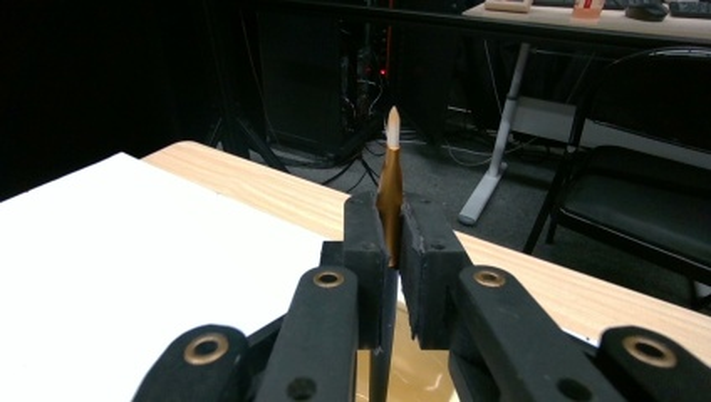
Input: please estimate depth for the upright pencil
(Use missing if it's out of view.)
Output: Approx. 9.5 cm
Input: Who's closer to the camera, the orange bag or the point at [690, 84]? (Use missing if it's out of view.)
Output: missing
